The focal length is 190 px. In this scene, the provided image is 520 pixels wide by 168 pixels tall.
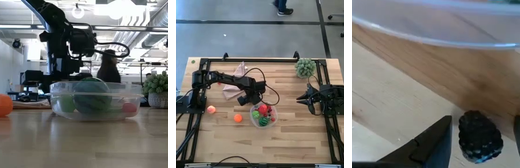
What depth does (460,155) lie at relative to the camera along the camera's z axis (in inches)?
4.56

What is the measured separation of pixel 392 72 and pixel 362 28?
30 mm

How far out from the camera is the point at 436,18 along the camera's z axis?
4.21 inches

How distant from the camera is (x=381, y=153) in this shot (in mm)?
131

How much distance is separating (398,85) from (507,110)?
0.068 meters

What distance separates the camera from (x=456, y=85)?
110 mm

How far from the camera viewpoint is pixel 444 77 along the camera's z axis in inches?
4.38

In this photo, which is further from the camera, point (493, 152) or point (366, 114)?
point (366, 114)

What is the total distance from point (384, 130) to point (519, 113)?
3.40 inches

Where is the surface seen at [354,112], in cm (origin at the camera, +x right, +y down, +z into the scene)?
(-5.1, 1.9, 13.0)

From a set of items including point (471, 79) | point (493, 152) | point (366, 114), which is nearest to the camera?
point (493, 152)

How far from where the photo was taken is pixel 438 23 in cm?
10.7

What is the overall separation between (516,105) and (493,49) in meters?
0.035

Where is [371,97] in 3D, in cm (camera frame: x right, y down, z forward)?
(-4.0, 0.9, 12.6)

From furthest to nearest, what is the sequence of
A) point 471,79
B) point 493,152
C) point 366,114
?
point 366,114
point 471,79
point 493,152

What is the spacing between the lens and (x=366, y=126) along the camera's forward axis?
130 mm

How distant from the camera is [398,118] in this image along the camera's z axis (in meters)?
0.123

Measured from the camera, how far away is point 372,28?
118 millimetres

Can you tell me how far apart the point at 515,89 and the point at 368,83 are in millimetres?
89

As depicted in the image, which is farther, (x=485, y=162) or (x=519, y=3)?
(x=485, y=162)

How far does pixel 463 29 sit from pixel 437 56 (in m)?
0.021

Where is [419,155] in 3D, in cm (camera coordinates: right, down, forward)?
(-0.5, 2.4, 6.2)

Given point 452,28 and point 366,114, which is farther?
point 366,114
